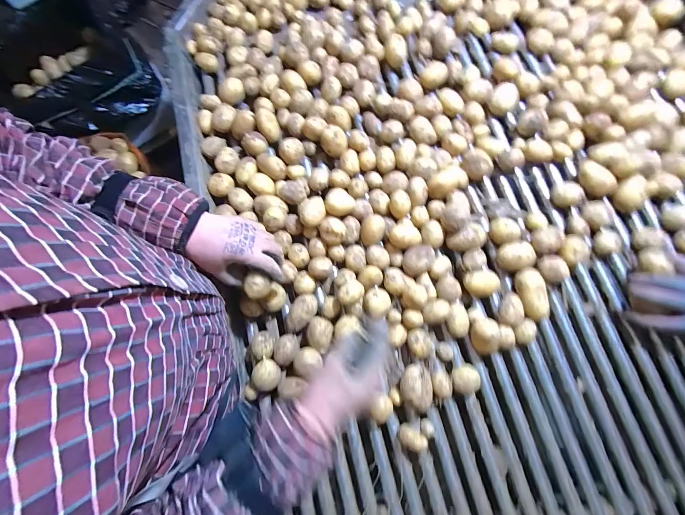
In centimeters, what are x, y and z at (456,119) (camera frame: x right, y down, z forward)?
(21.0, -25.5, 54.5)

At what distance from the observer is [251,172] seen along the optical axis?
0.52m

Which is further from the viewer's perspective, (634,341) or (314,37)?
(314,37)

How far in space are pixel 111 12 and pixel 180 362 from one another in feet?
6.79

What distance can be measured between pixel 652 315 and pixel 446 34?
0.59 meters

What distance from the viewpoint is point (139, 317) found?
0.21 metres

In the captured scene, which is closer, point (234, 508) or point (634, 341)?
point (234, 508)

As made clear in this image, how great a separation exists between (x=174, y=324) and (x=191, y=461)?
200mm

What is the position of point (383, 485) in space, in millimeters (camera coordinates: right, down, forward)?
(60, 329, 427)

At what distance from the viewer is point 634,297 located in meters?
0.43

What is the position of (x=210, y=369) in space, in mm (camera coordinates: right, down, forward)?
(-150, 126, 334)

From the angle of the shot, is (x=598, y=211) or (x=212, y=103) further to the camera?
(x=212, y=103)

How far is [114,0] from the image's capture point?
4.783ft

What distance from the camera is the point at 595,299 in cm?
48.0

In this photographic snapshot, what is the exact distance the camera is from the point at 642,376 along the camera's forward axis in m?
0.46

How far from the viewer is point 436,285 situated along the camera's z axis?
472 millimetres

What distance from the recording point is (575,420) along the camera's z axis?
44.6cm

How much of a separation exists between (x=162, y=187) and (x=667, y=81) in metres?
0.87

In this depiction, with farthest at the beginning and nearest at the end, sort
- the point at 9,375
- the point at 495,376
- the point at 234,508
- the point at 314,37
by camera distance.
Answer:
the point at 314,37 → the point at 495,376 → the point at 234,508 → the point at 9,375

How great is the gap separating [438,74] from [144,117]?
870 mm

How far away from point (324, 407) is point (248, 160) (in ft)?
1.39

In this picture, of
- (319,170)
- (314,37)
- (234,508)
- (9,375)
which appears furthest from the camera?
(314,37)

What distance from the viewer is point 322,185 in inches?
20.49
